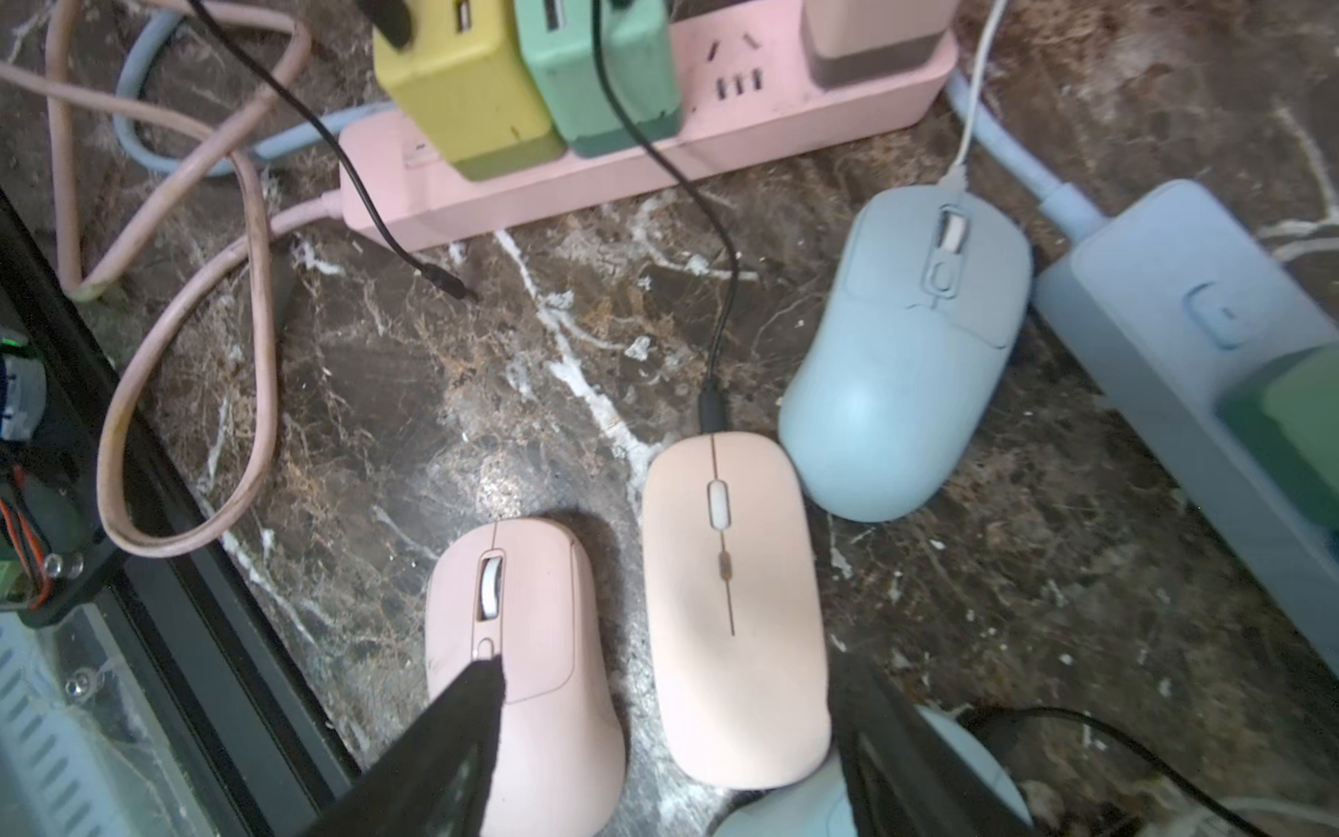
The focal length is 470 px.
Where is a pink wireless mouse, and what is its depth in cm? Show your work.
Pixel: (732, 582)
Edges: (649, 622), (818, 601)
Size in pixels = sqrt((818 - 649)^2 + (622 - 601)^2) = 170 px
Actual size: about 5.5 cm
Distance = focal length * actual size / size in pixels = 470 * 5.5 / 170 = 15.2 cm
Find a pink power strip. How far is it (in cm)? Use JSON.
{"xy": [760, 114], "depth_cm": 16.3}
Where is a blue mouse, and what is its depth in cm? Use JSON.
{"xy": [895, 381], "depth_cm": 14.1}
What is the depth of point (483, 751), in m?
0.09
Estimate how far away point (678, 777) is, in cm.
17.1
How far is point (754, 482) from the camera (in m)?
0.16
